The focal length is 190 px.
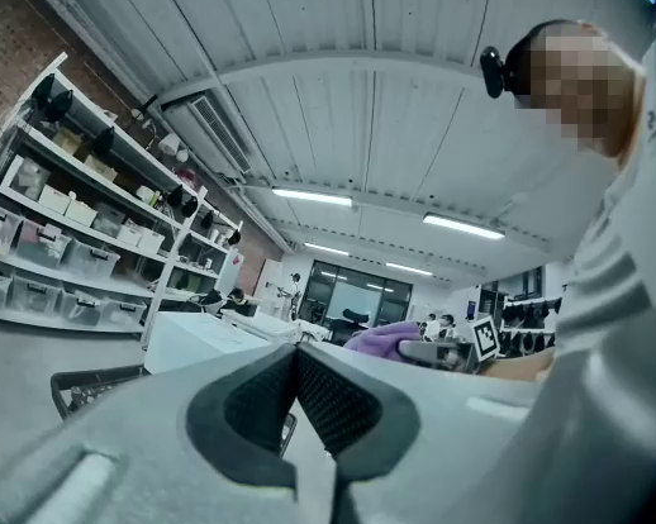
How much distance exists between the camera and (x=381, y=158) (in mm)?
2015

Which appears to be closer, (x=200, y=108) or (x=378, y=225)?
(x=200, y=108)

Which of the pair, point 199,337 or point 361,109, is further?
point 361,109

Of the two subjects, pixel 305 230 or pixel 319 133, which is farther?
pixel 305 230

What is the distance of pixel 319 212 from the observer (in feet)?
12.281

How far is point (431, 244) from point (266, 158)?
346.3 centimetres

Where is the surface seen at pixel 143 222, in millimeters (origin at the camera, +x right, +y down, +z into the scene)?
(-2202, -466, 1629)

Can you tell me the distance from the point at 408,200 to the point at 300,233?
2802mm

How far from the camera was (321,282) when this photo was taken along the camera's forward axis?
5315 millimetres

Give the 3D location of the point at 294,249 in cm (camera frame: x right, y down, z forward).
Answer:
(-95.0, -34.3, 535.5)

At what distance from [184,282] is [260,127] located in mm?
2116

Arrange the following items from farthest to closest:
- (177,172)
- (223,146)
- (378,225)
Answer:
(378,225)
(223,146)
(177,172)

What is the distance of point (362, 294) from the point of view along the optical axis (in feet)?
17.120

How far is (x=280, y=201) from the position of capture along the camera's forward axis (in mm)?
3685

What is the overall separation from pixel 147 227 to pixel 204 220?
2.498 feet

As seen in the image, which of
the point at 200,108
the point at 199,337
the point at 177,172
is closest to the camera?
the point at 199,337

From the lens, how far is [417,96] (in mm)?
1210

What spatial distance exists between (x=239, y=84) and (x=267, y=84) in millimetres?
312

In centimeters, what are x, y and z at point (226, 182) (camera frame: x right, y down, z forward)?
(-169.0, -134.4, 275.5)

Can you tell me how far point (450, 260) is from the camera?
13.761ft

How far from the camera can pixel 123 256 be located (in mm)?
1457

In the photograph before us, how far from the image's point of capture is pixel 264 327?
1.563m

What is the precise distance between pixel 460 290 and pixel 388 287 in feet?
7.267
